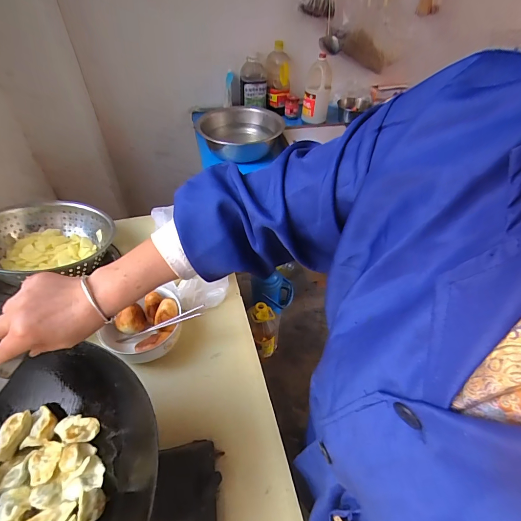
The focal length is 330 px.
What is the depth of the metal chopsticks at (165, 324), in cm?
72.4
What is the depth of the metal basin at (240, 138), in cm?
133.7
